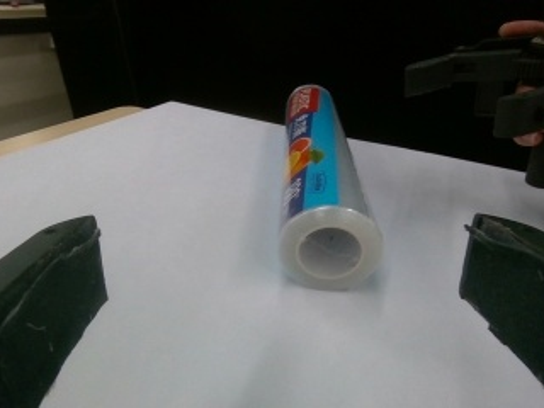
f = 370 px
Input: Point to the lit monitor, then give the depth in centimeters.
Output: no lit monitor visible
